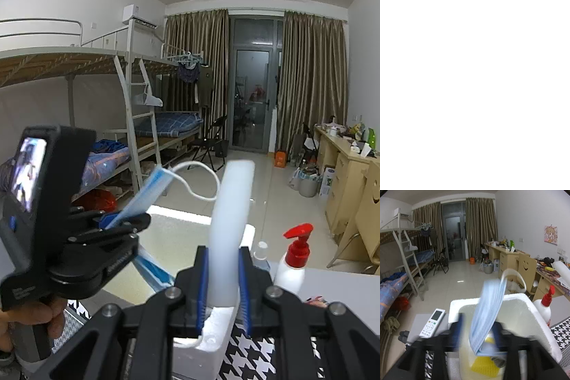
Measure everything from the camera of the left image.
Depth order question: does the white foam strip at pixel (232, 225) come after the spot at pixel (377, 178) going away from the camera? No.
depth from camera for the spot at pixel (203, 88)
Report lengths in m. Relative to the camera, the spot at pixel (203, 88) sits at a depth of 3.128 meters.
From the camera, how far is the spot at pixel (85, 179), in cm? From the lens, the spot at pixel (85, 179) is about 130.2 centimeters away.
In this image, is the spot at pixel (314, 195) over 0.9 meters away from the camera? Yes.
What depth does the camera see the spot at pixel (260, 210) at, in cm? From where the picture was taken, the spot at pixel (260, 210) is about 198.6 centimeters away.
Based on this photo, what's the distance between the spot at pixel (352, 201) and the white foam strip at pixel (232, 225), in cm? The distance of the spot at pixel (352, 201) from the white foam strip at pixel (232, 225) is about 175.8 centimeters.
